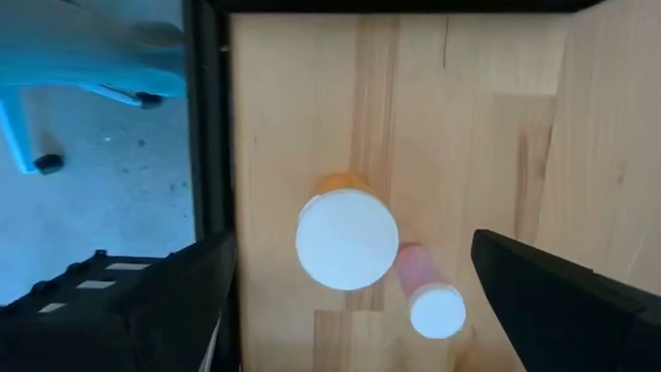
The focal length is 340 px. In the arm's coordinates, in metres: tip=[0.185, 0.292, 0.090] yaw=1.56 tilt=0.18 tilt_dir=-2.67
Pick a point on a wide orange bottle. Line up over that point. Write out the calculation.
Wide orange bottle: pixel (348, 240)
Going straight down, the gripper lands at: (363, 210)
Offset right in the image ≈ -0.006 m
Offset up in the image ≈ -0.013 m
Image right, in the arm's axes = (cos(yaw), sin(yaw)) = (cos(1.56), sin(1.56)) = (0.011, 1.000)
Image up, in the arm's axes = (-sin(yaw), cos(yaw)) = (-1.000, 0.011)
Move = offset right × image right + offset up × image up = -0.006 × (0.011, 1.000) + (-0.013) × (-1.000, 0.011) = (0.013, -0.006) m
Target = tip + move = (0.185, 0.292) + (0.013, -0.006) = (0.198, 0.286) m
Distance to move = √(0.013² + (-0.006)²) = 0.014 m
Lined up to begin with (within 0.02 m)? 0.014 < 0.02, so yes
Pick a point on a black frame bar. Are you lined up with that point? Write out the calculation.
Black frame bar: pixel (211, 134)
Going straight down, the gripper lands at: (363, 210)
Offset right in the image ≈ -0.092 m
Offset up in the image ≈ 0.029 m
Image right, in the arm's axes = (cos(yaw), sin(yaw)) = (cos(1.56), sin(1.56)) = (0.011, 1.000)
Image up, in the arm's axes = (-sin(yaw), cos(yaw)) = (-1.000, 0.011)
Move = offset right × image right + offset up × image up = -0.092 × (0.011, 1.000) + 0.029 × (-1.000, 0.011) = (-0.030, -0.092) m
Target = tip + move = (0.185, 0.292) + (-0.030, -0.092) = (0.155, 0.200) m
Distance to move = √((-0.030)² + (-0.092)²) = 0.097 m
Lined up (within 0.02 m)? 0.097 ≥ 0.02, so no
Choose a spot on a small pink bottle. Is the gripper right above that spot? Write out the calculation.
Small pink bottle: pixel (434, 304)
Going straight down, the gripper lands at: (363, 210)
Offset right in the image ≈ 0.035 m
Offset up in the image ≈ -0.047 m
Image right, in the arm's axes = (cos(yaw), sin(yaw)) = (cos(1.56), sin(1.56)) = (0.011, 1.000)
Image up, in the arm's axes = (-sin(yaw), cos(yaw)) = (-1.000, 0.011)
Move = offset right × image right + offset up × image up = 0.035 × (0.011, 1.000) + (-0.047) × (-1.000, 0.011) = (0.047, 0.034) m
Target = tip + move = (0.185, 0.292) + (0.047, 0.034) = (0.232, 0.326) m
Distance to move = √(0.047² + 0.034²) = 0.058 m
Lined up (within 0.02 m)? 0.058 ≥ 0.02, so no
